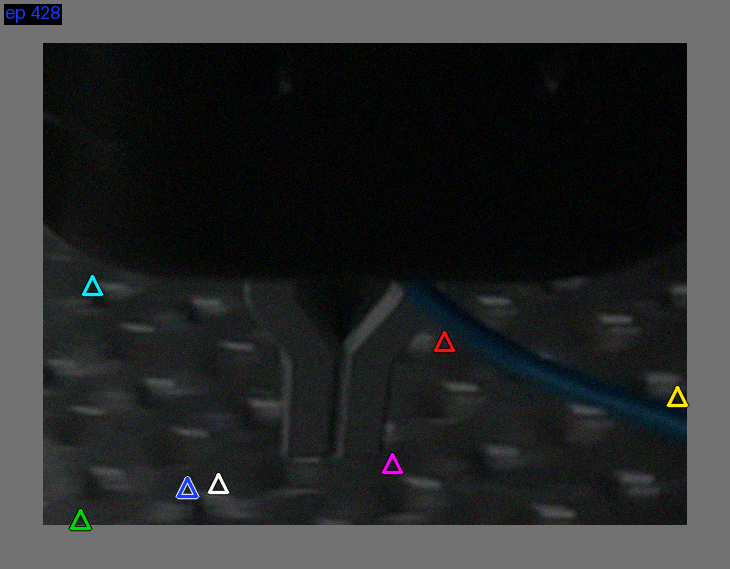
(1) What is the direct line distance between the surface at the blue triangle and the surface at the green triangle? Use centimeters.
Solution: 1.8
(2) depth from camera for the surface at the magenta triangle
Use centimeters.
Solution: 19.0
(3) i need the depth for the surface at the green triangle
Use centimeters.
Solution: 18.9
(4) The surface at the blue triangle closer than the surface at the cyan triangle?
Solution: Yes
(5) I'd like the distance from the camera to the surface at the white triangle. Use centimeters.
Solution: 19.1
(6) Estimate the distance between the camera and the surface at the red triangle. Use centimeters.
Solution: 20.8
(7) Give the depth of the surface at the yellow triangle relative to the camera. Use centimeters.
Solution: 19.4
